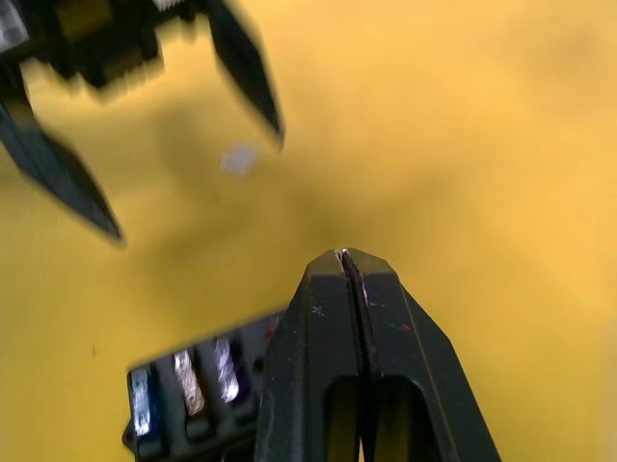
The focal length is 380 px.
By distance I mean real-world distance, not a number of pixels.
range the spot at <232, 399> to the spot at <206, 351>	20 mm
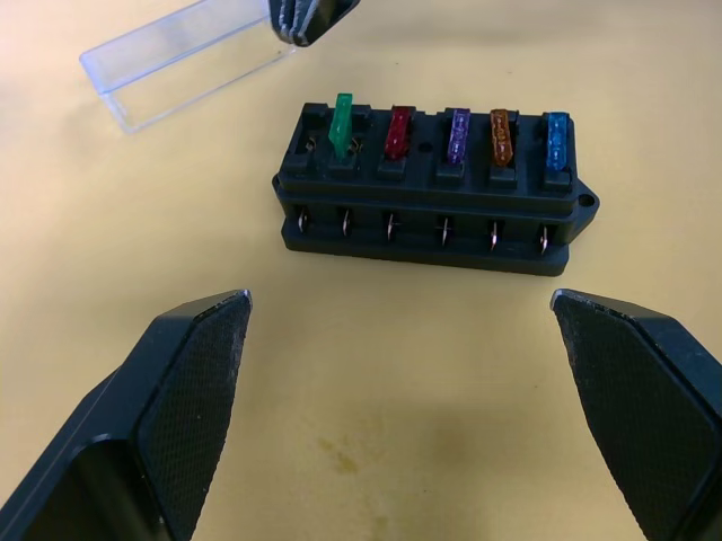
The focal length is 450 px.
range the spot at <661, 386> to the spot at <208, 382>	72 mm
